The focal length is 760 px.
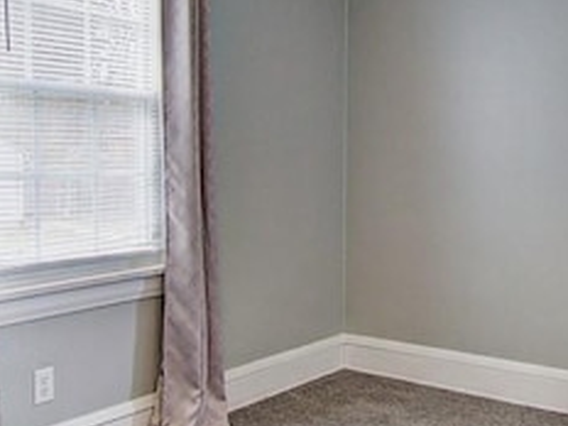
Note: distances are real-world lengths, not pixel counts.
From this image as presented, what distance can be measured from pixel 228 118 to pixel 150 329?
1013 millimetres

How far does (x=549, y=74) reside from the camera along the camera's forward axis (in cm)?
344

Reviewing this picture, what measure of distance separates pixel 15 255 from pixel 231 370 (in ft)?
4.06

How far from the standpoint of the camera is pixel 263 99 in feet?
12.5

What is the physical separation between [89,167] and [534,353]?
219 centimetres

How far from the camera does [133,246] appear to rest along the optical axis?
10.9 ft

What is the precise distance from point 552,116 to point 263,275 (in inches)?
63.6

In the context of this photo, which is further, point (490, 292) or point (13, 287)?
point (490, 292)

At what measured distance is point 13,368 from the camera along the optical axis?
298 cm

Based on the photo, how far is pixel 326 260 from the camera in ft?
14.0

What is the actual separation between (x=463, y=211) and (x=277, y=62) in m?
1.21

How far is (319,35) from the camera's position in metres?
4.07

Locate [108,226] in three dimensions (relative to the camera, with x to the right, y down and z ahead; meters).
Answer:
(-0.69, 0.04, 3.23)

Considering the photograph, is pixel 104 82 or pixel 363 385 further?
pixel 363 385

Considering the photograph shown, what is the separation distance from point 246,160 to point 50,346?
1.23 meters

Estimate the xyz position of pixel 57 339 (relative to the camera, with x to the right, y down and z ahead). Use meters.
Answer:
(-0.84, 0.46, 3.10)

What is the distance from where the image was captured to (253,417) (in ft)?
12.0

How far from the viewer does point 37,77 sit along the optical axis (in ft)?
9.65

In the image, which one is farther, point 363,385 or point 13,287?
point 363,385

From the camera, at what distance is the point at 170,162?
328 centimetres

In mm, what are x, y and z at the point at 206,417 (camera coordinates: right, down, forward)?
(-303, 843, 3374)
